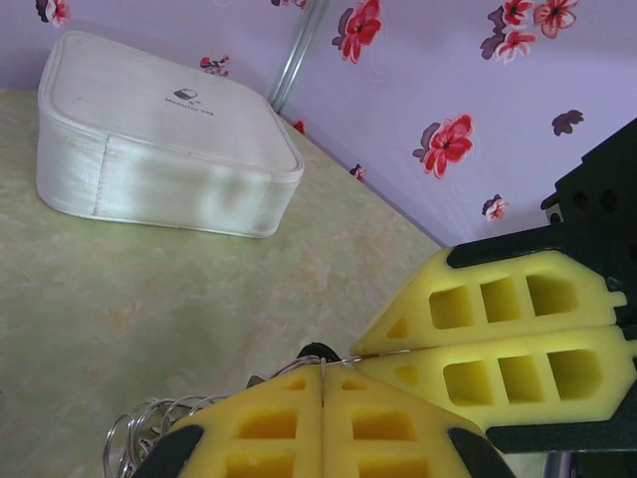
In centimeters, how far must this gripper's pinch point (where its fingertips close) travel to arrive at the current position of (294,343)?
27.9

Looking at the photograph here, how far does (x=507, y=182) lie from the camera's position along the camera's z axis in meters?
0.65

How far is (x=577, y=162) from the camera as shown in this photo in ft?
1.94

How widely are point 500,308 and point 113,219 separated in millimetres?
368

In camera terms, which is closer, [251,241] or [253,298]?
[253,298]

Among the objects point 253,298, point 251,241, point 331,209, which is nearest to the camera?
point 253,298

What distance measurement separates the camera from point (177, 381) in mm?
286

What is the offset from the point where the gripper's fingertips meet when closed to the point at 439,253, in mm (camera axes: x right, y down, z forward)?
(31, -26, 8)

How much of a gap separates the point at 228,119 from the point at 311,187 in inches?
8.37

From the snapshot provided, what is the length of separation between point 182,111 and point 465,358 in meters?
0.39

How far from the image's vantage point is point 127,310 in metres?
0.31

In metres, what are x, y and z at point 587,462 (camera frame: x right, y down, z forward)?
(0.089, 0.074, 0.128)

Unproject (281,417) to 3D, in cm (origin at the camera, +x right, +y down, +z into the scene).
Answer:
(-0.7, 3.3, 7.2)

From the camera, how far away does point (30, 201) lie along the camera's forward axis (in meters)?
0.35

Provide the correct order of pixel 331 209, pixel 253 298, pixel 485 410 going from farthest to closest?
pixel 331 209 > pixel 253 298 > pixel 485 410

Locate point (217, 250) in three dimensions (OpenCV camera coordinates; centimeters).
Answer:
(-10.7, 1.2, 41.4)

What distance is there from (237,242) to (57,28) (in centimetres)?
35.8

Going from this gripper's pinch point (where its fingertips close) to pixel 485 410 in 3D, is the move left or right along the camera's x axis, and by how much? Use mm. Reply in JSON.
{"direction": "right", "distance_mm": 38}

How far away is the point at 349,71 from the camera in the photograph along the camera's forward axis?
76.6 cm

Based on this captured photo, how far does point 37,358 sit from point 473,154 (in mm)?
654

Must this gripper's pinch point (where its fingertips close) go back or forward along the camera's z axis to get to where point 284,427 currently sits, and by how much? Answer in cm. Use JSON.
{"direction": "back", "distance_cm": 2.3}

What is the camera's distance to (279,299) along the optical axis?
40.1 cm

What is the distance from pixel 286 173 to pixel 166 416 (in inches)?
10.11

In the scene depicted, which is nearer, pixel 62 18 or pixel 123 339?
pixel 123 339

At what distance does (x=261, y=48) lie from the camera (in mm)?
745

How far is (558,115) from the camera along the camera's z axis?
0.59 m
